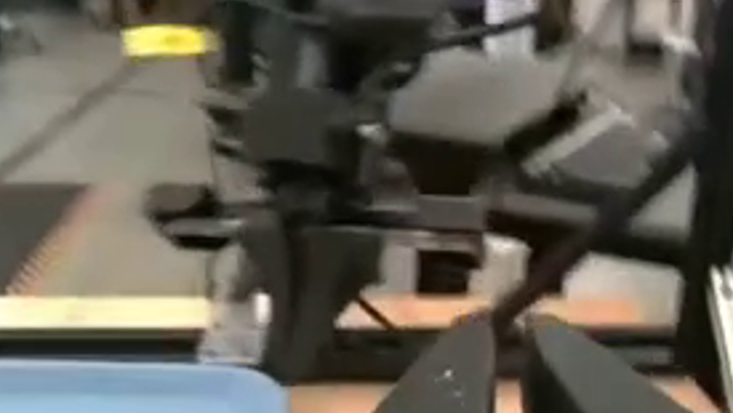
### Does the spot at (457, 129) or the spot at (25, 147) sit farther from the camera?
the spot at (25, 147)

### How far is the spot at (286, 30) from me, looking through this camera?
0.453 meters

### what is distance of the spot at (30, 393) to the camera
0.728 meters

